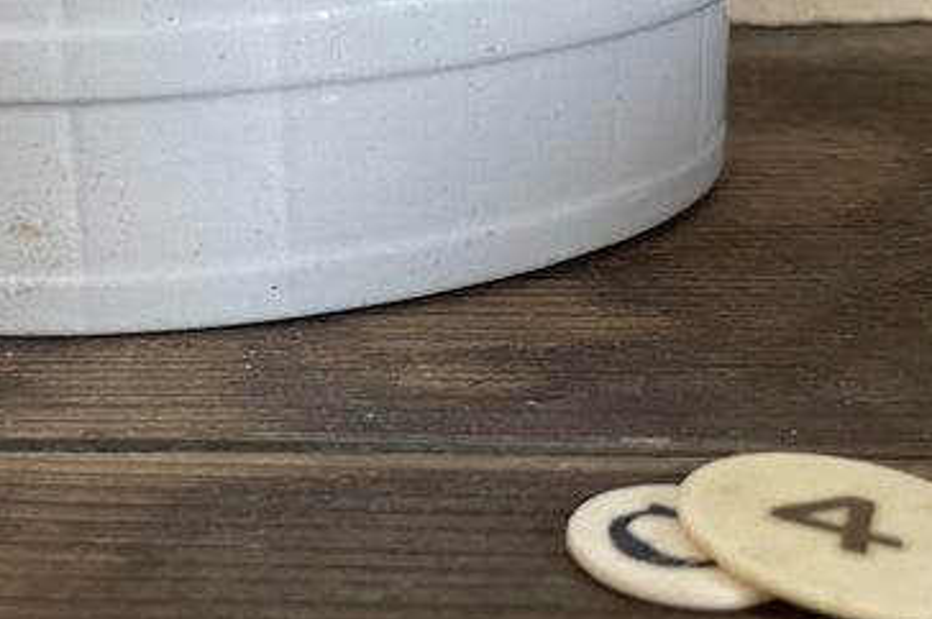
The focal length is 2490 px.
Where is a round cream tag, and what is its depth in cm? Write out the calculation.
Pixel: (651, 551)
Endpoints: (579, 510), (759, 604)
Size in the image = √((759 - 579)² + (604 - 510)²) = 203 px
True size ≈ 2.8 cm
Depth = focal length × true size / size in the image = 2490 × 2.8 / 203 = 34.3 cm
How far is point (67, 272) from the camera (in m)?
0.427
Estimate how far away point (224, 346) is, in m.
0.422
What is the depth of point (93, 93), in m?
0.417
